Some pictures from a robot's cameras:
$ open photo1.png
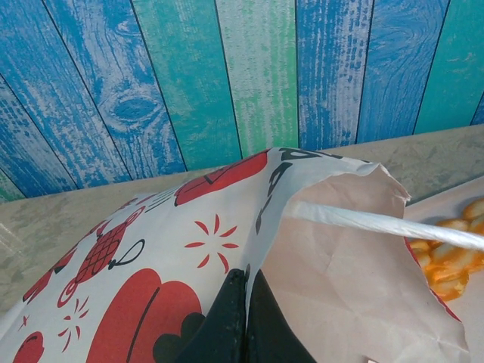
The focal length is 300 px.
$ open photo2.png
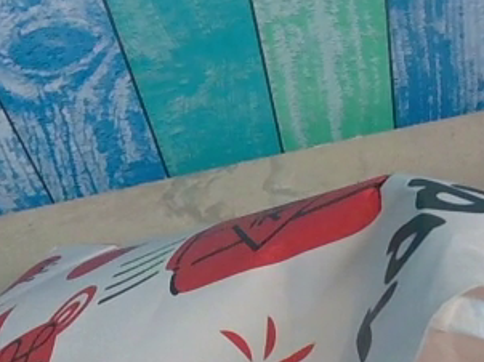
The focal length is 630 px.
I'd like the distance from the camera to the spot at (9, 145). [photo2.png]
50.0 centimeters
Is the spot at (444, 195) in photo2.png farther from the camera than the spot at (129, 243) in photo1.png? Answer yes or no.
no
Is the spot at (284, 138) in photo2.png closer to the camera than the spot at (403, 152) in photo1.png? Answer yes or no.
no
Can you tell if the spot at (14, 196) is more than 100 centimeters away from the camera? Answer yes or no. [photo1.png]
no
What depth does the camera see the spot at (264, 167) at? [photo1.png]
13.2 centimeters
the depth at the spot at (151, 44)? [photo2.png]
46.3 centimeters
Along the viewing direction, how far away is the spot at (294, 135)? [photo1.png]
46.8 centimeters
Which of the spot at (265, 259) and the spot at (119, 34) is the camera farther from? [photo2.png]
the spot at (119, 34)
